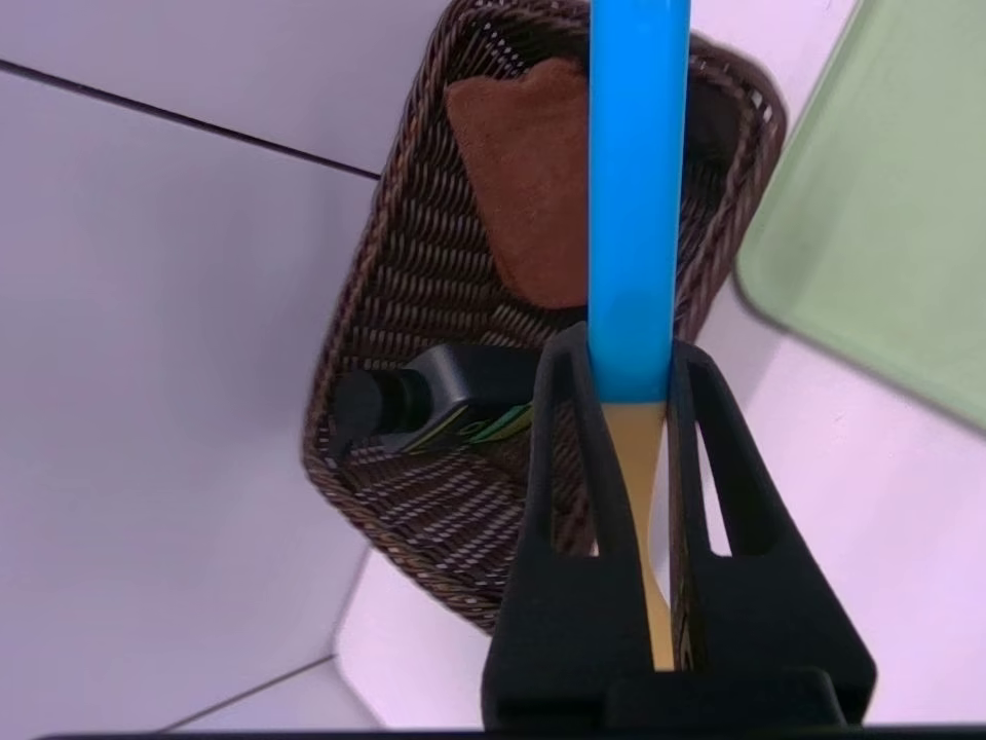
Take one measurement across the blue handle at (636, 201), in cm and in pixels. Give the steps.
Real size ≈ 1.4 cm
Endpoints: (588, 200), (679, 202)
Size in pixels = √((679 - 588)² + (202 - 200)²) = 91 px
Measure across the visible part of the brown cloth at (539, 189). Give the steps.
Real size ≈ 11.7 cm
Endpoints: (513, 79), (568, 308)
Size in pixels = √((568 - 513)² + (308 - 79)²) = 236 px
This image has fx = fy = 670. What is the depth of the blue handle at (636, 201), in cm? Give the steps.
Distance = focal length · real size / size in pixels = 670 · 1.4 / 91 = 10.3 cm
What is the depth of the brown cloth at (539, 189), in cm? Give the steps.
Distance = focal length · real size / size in pixels = 670 · 11.7 / 236 = 33.2 cm
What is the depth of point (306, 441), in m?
0.402
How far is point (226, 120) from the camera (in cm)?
28.8
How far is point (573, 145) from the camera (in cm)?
32.9
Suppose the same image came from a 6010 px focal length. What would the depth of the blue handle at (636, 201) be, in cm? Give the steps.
Distance = focal length · real size / size in pixels = 6010 · 1.4 / 91 = 92.5 cm
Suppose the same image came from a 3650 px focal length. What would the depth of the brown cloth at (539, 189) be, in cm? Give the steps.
Distance = focal length · real size / size in pixels = 3650 · 11.7 / 236 = 181.0 cm
